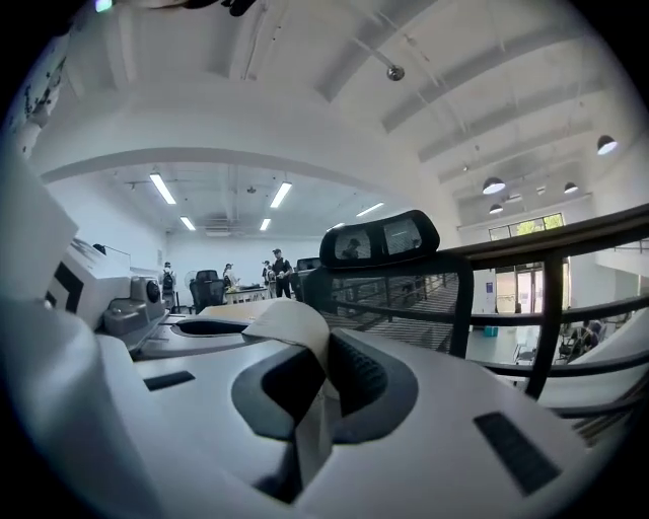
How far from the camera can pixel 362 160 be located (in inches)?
81.29

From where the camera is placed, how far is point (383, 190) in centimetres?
233.5

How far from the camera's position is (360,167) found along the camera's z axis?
2.010m

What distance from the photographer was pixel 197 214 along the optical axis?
4.275 metres

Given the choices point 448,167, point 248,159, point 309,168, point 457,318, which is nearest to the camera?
point 457,318

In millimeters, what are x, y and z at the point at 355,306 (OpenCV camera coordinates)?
(93, 165, 479)

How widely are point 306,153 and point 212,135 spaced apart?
3.313 feet

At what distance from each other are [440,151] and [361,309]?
14.384 ft

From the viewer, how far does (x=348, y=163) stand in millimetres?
1889

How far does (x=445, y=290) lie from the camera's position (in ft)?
1.209

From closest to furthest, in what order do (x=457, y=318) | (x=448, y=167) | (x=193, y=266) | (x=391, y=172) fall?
(x=457, y=318)
(x=391, y=172)
(x=448, y=167)
(x=193, y=266)

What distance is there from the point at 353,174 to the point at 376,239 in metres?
1.772

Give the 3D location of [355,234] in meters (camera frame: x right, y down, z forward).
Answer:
(0.100, -0.074, 0.527)

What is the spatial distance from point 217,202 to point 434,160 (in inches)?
247.27

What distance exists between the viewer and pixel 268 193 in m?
4.250

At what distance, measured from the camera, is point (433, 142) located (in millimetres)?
2722

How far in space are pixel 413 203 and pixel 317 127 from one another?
229.6 centimetres

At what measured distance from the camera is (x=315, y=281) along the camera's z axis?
0.527 meters

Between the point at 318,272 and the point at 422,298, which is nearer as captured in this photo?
the point at 422,298

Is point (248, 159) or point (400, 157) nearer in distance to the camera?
point (248, 159)

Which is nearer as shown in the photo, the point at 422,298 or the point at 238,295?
the point at 422,298

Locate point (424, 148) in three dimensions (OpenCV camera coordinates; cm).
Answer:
(243.0, -268.0, 296.8)

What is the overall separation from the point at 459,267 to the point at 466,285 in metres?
0.055
